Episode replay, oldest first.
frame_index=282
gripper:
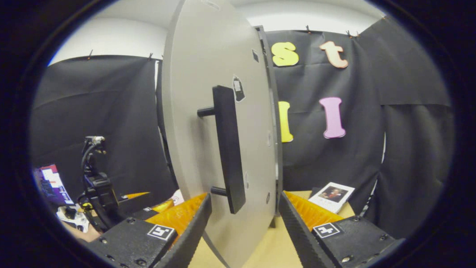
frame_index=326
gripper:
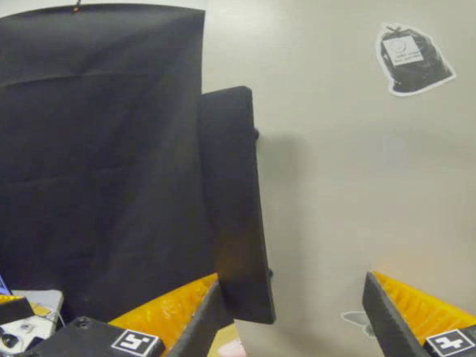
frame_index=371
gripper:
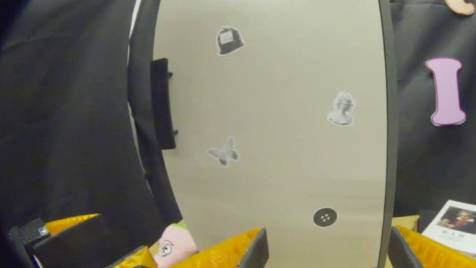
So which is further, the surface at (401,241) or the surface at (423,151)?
the surface at (423,151)

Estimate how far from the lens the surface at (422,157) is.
55.9 cm

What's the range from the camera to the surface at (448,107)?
50.6 cm

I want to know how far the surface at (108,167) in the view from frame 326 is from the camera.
70.5 cm

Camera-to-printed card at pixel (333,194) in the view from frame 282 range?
52.4 cm

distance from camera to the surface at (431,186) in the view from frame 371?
55.1 cm

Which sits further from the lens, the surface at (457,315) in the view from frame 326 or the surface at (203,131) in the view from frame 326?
the surface at (203,131) in the view from frame 326

